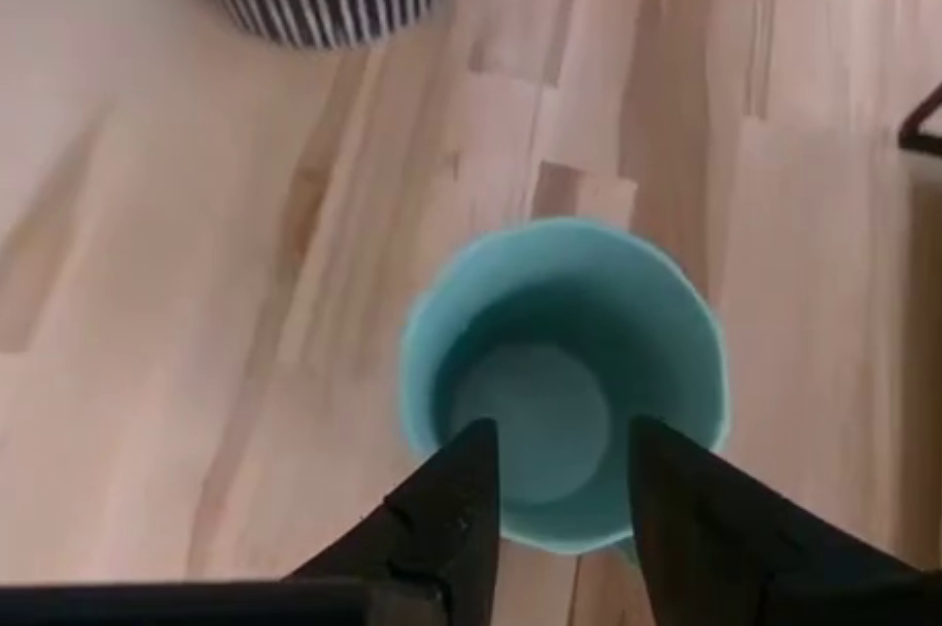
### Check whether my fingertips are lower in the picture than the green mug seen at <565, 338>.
Yes.

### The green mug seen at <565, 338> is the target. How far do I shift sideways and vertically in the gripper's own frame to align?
Aligning the claw with the green mug seen at <565, 338> in the gripper frame takes 0.012 metres to the right and 0.039 metres down.

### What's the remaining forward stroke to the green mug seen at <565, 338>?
The green mug seen at <565, 338> is 0.150 metres ahead.

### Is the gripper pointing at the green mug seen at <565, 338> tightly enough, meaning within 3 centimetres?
no

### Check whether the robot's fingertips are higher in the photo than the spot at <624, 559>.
Yes.

